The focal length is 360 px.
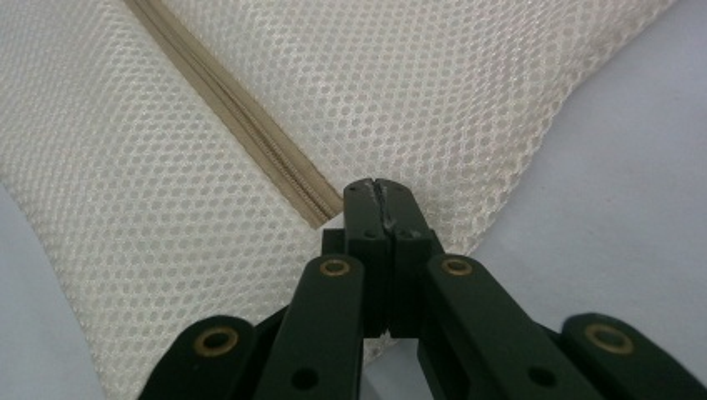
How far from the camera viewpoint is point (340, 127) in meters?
0.109

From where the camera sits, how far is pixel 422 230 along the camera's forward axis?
0.253ft

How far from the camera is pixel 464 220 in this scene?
93 millimetres

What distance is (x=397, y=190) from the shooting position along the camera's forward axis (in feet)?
0.306

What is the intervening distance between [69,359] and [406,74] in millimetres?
143

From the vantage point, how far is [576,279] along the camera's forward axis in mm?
102

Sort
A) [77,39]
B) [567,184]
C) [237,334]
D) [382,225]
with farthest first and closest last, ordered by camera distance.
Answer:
[77,39], [567,184], [382,225], [237,334]

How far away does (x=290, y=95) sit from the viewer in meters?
0.120

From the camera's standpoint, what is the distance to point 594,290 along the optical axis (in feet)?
0.329

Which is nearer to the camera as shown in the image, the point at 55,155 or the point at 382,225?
the point at 382,225

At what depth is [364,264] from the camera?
0.249 ft

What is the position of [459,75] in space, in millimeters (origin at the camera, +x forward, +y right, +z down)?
(113, 33, -39)

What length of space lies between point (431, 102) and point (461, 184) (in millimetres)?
30

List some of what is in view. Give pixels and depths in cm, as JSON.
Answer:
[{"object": "zipper", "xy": [250, 134], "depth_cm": 11.9}]

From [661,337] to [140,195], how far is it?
0.148 m

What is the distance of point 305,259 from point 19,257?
4.32 inches

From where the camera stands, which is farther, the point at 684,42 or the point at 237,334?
the point at 684,42

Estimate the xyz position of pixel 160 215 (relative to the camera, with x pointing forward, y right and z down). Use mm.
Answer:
(102, -54, 5)
